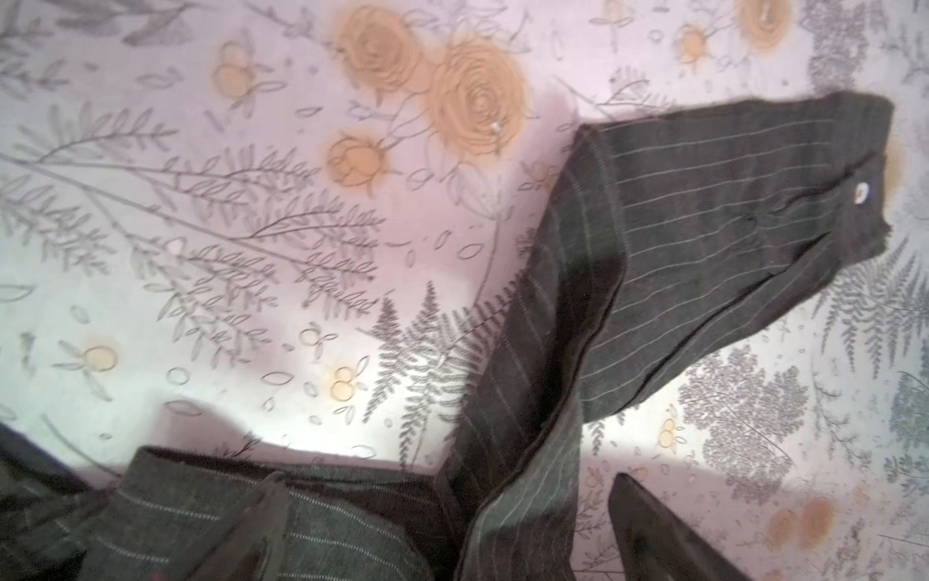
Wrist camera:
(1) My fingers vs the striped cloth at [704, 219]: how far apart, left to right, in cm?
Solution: right: 13.5
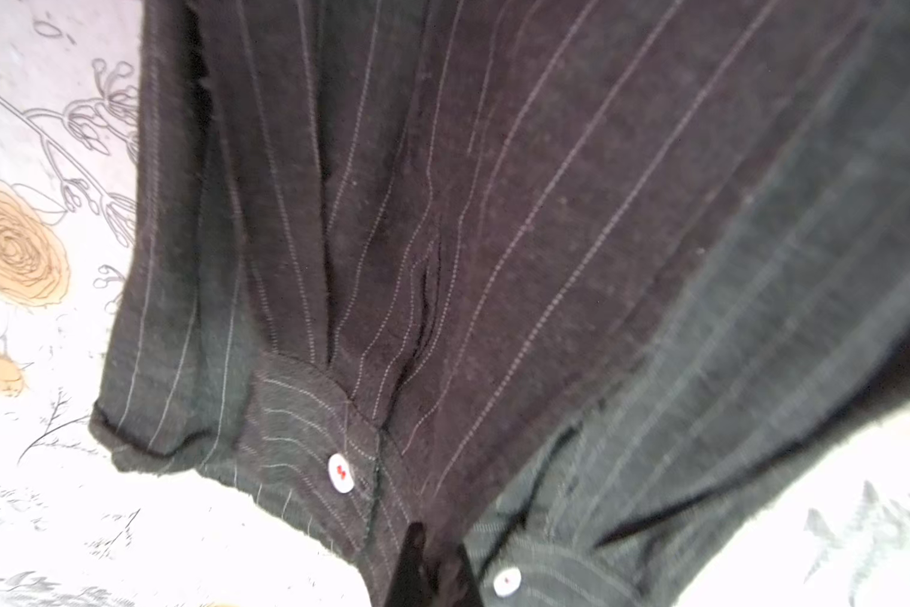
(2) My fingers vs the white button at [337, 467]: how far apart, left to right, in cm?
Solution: left: 3.3
